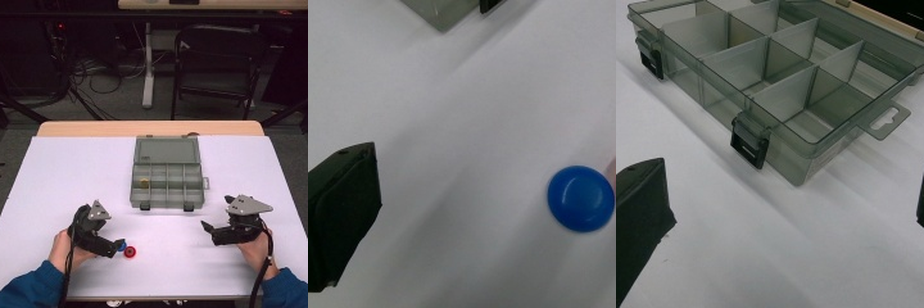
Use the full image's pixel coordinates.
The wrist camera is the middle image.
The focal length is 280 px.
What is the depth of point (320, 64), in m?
0.151
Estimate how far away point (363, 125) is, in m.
0.138
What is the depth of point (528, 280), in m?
0.113
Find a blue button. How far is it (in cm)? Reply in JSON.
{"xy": [582, 198], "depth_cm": 11.8}
